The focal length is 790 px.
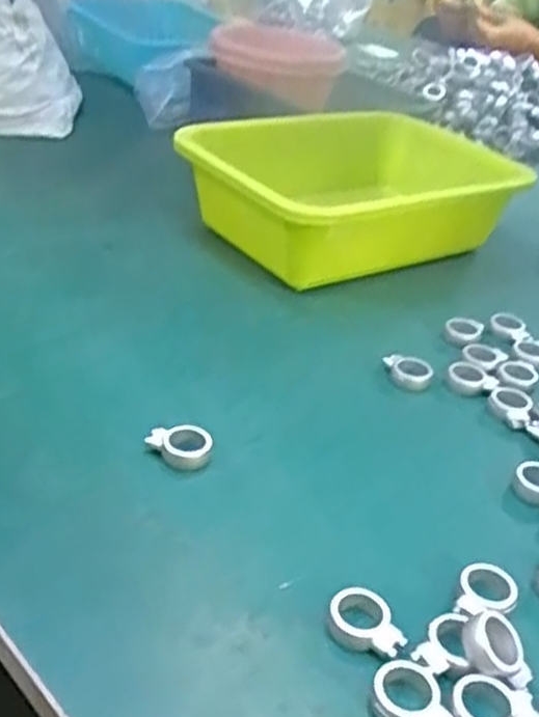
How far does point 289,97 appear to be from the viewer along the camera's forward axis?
0.879 metres

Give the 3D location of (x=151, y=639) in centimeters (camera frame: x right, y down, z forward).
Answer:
(-4.8, 11.5, 32.5)

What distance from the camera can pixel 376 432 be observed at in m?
0.465

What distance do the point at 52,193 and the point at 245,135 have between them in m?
0.170

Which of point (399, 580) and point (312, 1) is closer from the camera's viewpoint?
point (399, 580)

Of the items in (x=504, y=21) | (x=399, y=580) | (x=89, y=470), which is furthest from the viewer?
(x=504, y=21)

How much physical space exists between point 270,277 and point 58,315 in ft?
0.550

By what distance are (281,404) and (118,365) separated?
0.341 ft

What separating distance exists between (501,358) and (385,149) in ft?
0.956

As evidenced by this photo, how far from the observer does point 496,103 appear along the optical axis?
97.9 cm

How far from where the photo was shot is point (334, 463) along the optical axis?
0.434 metres

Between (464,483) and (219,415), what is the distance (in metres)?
0.141

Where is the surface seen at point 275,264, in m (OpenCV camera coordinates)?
(0.005, -0.071, 0.601)

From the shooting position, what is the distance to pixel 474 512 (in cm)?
41.3

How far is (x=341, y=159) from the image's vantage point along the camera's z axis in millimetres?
735

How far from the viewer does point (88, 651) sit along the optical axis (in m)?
0.319

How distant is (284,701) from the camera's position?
311 millimetres

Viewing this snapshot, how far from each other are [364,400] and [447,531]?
4.57 inches

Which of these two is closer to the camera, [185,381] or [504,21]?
[185,381]

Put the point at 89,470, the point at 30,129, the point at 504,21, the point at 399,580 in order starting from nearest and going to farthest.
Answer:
the point at 399,580 < the point at 89,470 < the point at 30,129 < the point at 504,21

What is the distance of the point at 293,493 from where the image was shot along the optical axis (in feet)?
1.334

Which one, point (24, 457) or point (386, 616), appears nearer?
point (386, 616)

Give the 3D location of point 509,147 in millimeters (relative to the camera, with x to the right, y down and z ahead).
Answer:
(291, -255, 959)
